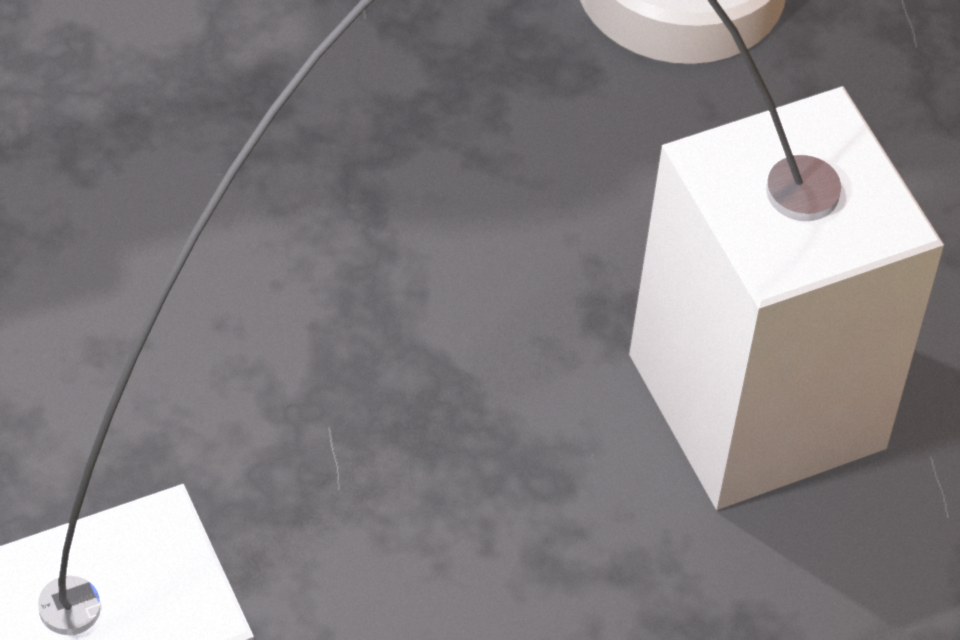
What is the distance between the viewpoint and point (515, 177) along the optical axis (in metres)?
1.49

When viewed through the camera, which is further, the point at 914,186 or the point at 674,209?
the point at 914,186

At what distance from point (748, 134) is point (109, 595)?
31.1cm

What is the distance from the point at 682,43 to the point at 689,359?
206mm

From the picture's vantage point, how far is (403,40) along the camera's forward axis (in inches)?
60.43

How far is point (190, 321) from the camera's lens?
1.44m

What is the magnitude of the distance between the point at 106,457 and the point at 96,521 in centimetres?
5.7

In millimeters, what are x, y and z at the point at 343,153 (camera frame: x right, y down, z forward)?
(-61, -74, 1496)

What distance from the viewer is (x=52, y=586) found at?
1.32m

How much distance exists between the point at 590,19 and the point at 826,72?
11.1 centimetres

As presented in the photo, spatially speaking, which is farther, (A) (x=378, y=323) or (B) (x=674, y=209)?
(A) (x=378, y=323)

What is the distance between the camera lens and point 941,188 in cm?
150.2

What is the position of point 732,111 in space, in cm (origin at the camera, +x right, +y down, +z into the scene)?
(11.4, -9.4, 152.1)

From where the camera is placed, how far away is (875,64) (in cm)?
154.1

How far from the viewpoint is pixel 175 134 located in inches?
58.93

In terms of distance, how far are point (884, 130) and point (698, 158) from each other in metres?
0.23

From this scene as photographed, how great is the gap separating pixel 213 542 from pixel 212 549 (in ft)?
0.11

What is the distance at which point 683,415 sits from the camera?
1.40m

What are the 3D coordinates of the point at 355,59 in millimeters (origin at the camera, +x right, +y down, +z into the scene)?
(-57, -119, 1527)

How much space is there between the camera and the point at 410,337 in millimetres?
1441
